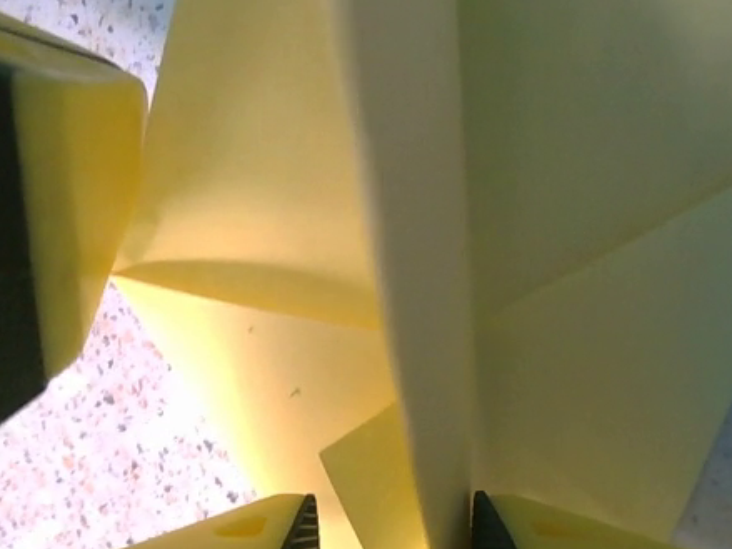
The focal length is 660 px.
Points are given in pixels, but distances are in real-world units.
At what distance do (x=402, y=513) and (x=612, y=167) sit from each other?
0.070m

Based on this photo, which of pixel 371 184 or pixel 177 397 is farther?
pixel 177 397

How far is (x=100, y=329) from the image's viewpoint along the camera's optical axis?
165mm

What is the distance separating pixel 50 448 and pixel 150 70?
0.115m

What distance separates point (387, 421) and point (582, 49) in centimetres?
6.9

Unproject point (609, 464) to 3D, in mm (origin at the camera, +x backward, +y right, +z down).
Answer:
(-94, 36, 28)

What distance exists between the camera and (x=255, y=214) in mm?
125

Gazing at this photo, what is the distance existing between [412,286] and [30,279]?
2.30 inches

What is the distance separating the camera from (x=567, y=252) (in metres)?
0.092

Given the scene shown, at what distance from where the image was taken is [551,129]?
9.1 cm

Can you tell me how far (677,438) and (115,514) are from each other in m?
0.146

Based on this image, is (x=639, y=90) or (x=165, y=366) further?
(x=165, y=366)

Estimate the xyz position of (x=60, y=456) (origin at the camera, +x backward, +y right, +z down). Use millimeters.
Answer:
(-187, -87, 52)

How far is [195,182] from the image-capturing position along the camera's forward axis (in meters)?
0.132

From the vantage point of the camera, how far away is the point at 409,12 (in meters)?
0.100

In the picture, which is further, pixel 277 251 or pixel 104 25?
pixel 104 25

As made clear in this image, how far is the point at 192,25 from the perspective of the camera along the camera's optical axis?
5.05 inches

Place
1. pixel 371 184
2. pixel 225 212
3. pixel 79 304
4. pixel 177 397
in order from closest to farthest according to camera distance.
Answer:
pixel 79 304 → pixel 371 184 → pixel 225 212 → pixel 177 397

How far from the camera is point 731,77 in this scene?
7.7 cm

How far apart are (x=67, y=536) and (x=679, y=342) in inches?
7.13

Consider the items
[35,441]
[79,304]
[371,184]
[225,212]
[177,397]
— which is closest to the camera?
[79,304]

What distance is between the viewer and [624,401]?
0.298 feet

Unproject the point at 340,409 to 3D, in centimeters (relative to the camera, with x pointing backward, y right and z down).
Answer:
(-12.4, -0.5, 2.6)
